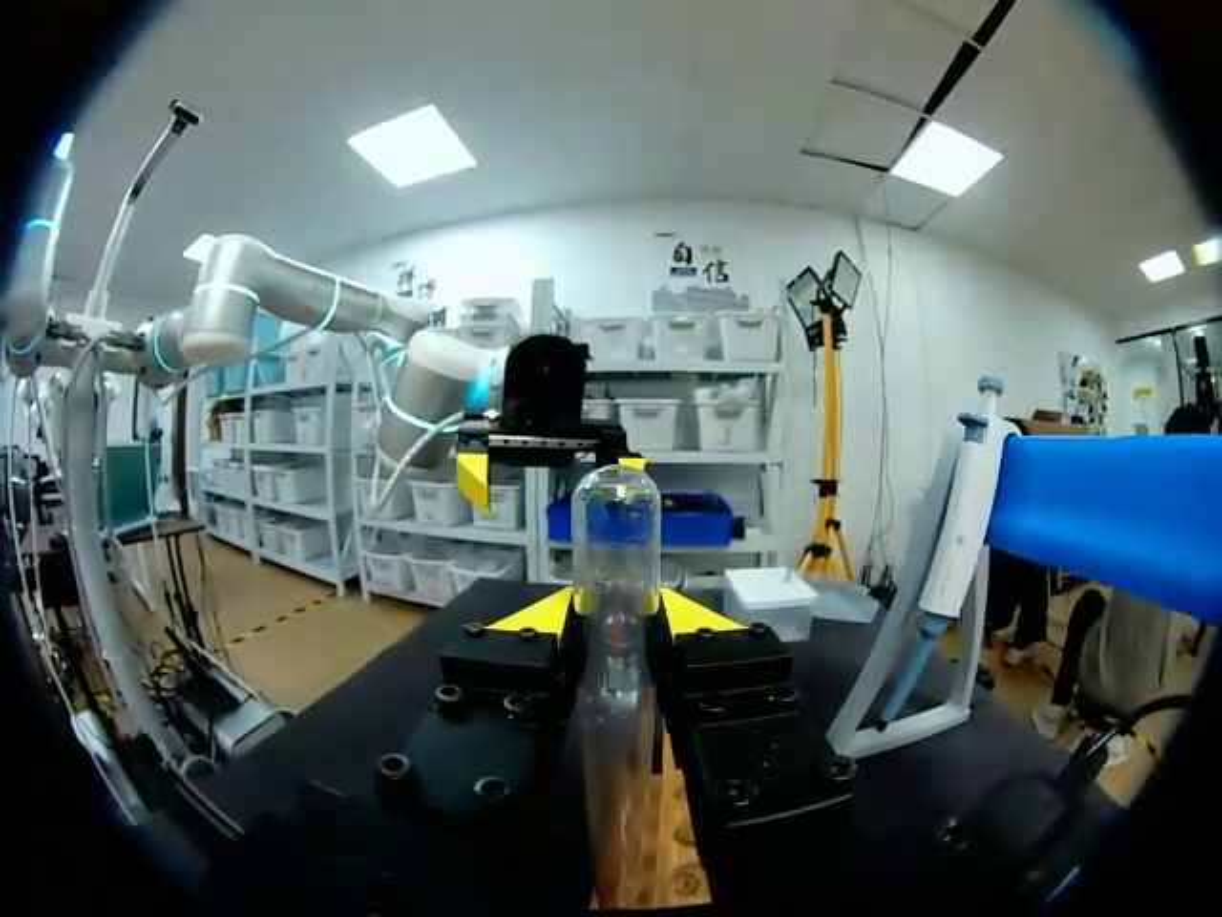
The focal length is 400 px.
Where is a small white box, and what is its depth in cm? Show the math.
Position in the image: (646, 419)
Opposite edges: (648, 398), (648, 449)
Span in the image = 449 - 398 = 51 px
Physical span ≈ 23.7 cm
Depth = focal length * physical span / span in the image = 400 * 23.7 / 51 = 185.9 cm
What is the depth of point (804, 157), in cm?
168.9
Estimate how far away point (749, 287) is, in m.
2.281
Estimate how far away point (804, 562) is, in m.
1.608
